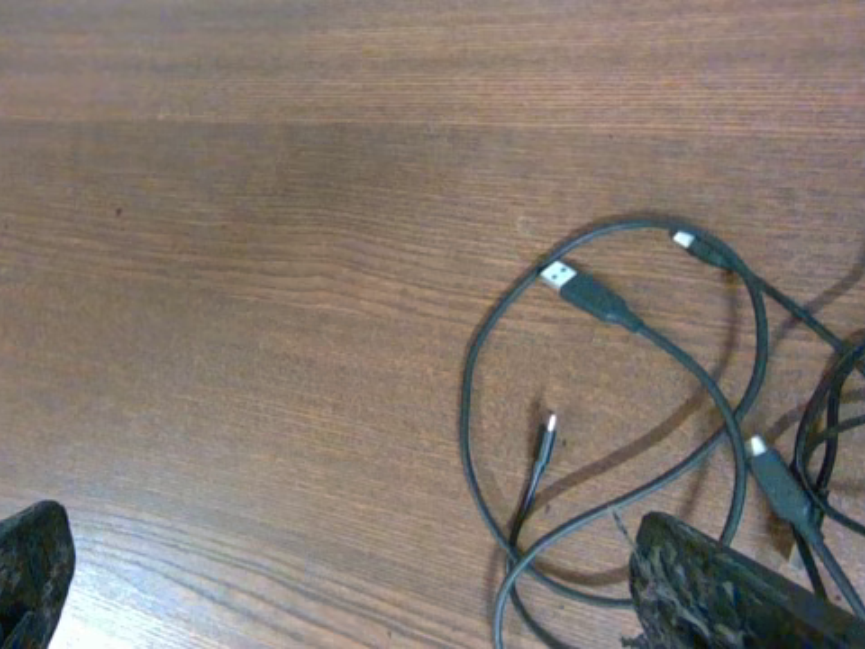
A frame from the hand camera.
Query: Give me the side offset to the black USB plug at column 581, row 289, measured from the fingertips.
Result: 4.0 inches right
